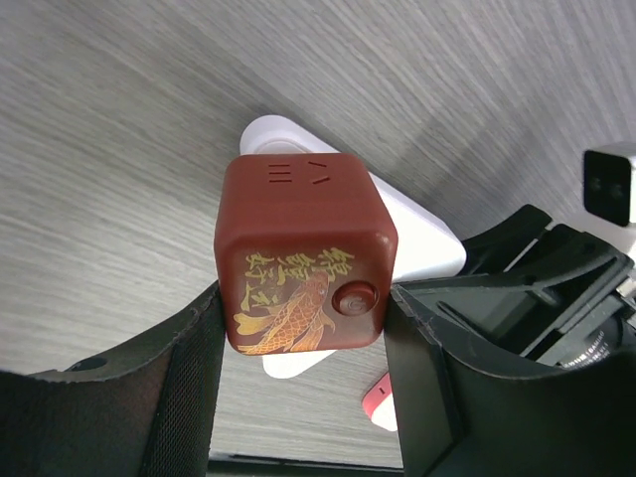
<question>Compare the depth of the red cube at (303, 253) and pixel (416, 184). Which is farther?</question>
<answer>pixel (416, 184)</answer>
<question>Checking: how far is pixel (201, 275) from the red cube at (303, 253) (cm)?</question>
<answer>roughly 12.0cm</answer>
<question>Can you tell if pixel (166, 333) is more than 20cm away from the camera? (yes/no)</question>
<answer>no</answer>
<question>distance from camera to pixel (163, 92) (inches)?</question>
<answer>roughly 6.6in</answer>
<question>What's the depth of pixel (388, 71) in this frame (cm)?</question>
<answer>roughly 20.9cm</answer>
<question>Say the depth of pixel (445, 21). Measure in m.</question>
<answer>roughly 0.211m</answer>
